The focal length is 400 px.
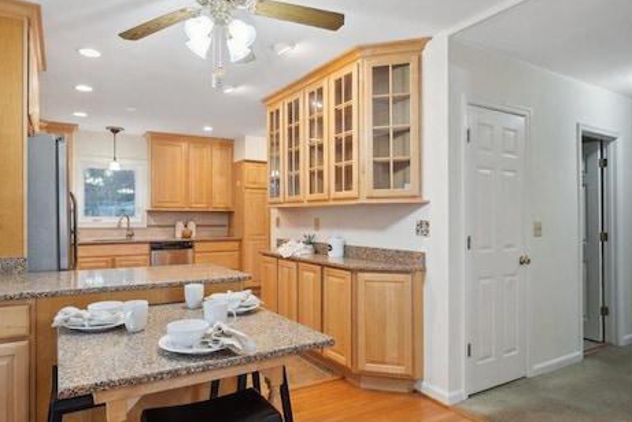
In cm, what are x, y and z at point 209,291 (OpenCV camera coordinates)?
(-60, 44, 216)

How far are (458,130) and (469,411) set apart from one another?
72.2 inches

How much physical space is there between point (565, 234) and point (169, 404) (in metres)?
3.31

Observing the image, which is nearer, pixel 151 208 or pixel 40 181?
pixel 40 181

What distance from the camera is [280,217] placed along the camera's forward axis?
15.6 feet

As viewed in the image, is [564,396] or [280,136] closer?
[564,396]

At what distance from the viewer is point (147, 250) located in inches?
211

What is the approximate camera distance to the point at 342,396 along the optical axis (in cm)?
283

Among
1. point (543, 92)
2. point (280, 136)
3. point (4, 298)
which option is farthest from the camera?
point (280, 136)

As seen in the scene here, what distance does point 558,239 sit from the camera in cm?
350

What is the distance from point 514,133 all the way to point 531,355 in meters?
1.72

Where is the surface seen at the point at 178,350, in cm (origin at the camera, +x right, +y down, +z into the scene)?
(-42, 42, 118)

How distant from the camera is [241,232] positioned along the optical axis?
6107mm

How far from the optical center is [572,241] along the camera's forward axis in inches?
141

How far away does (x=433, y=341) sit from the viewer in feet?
9.30

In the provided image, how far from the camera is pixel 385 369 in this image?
287 centimetres

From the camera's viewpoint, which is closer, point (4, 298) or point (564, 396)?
point (4, 298)

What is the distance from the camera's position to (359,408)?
2.65 m

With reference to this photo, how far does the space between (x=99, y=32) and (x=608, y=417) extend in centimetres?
410

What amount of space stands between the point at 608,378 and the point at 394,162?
2332 mm

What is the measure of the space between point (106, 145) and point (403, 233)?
469 centimetres

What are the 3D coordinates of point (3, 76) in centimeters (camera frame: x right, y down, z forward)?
(-183, -79, 217)

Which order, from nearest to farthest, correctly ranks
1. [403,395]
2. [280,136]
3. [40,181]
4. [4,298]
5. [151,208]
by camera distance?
1. [4,298]
2. [40,181]
3. [403,395]
4. [280,136]
5. [151,208]
